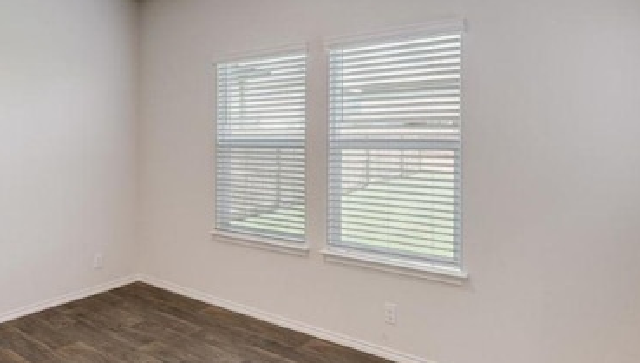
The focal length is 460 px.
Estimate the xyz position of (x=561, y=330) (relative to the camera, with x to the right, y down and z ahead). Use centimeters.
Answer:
(122, 75, 252)

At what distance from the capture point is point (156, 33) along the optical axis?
4089mm

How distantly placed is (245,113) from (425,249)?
1.73 m

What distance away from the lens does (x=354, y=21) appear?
2995mm

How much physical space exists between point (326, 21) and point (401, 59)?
63cm

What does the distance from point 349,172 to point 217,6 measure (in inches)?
72.1

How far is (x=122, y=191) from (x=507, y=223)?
3310 millimetres

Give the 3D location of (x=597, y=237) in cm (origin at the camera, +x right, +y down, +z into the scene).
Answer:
(135, 26, 240)

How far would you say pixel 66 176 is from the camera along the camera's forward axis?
3.74 metres

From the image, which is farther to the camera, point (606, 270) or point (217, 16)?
point (217, 16)

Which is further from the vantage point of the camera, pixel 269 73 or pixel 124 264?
pixel 124 264

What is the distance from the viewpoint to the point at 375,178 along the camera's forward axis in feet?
9.93

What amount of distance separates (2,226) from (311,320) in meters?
2.42

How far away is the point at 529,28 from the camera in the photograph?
245 cm

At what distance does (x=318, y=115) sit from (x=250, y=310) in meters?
1.63

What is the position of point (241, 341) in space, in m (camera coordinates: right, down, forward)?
(-0.55, 1.08, 3.23)

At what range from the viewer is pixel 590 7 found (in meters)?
2.30

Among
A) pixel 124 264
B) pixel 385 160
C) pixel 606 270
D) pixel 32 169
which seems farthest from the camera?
pixel 124 264

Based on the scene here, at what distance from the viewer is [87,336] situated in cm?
323

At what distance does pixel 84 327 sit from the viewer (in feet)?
11.0

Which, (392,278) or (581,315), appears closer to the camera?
(581,315)

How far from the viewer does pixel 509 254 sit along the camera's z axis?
8.61 feet

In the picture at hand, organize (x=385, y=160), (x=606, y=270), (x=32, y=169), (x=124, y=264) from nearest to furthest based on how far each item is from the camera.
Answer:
(x=606, y=270) → (x=385, y=160) → (x=32, y=169) → (x=124, y=264)
